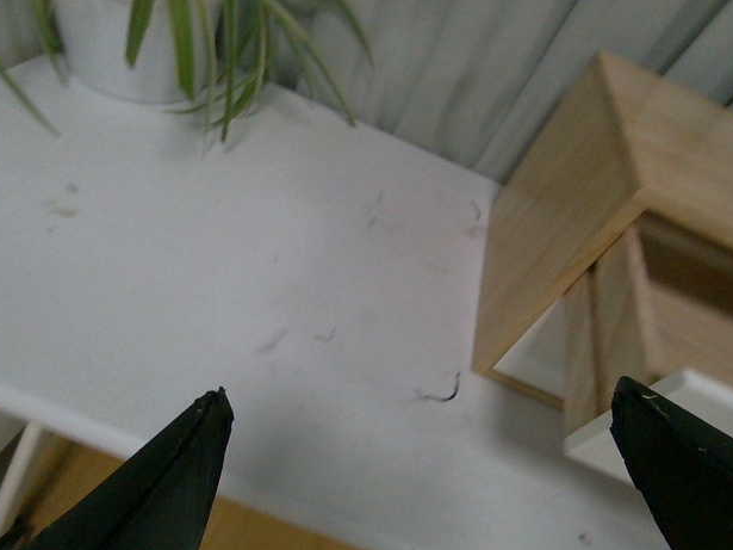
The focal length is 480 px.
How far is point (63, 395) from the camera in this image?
29.3 centimetres

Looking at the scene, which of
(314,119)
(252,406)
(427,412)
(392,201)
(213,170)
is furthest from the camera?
(314,119)

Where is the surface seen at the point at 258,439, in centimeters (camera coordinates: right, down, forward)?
(-7.2, 10.9, 31.4)

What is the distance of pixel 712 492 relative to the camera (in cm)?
7.4

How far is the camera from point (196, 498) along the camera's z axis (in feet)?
0.27

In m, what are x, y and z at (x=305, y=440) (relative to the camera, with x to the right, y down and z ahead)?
(-0.042, 0.114, 0.324)

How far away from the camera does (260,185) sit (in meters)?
0.49

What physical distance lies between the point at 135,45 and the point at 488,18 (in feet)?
1.20

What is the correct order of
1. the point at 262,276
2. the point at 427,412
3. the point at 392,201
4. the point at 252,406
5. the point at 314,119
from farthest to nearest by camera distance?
the point at 314,119 → the point at 392,201 → the point at 262,276 → the point at 427,412 → the point at 252,406

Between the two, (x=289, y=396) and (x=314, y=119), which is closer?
(x=289, y=396)

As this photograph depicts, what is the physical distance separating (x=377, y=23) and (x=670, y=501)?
1.875ft

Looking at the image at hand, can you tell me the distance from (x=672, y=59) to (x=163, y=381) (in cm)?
57.2

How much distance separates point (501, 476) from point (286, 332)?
197 mm

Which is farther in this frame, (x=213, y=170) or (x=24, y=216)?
(x=213, y=170)

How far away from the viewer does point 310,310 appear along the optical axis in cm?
40.2

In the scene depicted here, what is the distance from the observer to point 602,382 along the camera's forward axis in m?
0.24

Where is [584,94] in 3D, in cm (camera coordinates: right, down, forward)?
(19.7, -16.3, 43.0)

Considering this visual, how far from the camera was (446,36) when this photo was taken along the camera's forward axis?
0.54 meters

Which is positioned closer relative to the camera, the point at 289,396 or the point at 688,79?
the point at 289,396

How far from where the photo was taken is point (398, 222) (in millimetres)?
521

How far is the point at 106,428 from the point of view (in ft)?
0.94

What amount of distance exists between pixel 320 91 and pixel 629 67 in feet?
1.17

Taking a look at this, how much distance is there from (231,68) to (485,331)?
328mm
